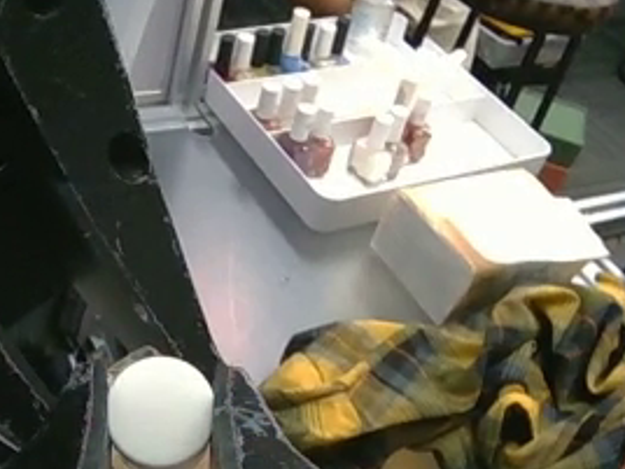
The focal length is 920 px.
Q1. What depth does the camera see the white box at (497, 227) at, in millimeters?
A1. 669

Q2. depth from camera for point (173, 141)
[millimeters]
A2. 756

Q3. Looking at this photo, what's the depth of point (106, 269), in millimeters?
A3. 160

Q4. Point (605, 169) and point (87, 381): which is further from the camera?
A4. point (605, 169)

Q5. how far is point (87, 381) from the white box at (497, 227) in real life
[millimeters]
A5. 561

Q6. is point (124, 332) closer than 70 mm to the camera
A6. No

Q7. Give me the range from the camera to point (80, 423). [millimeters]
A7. 112

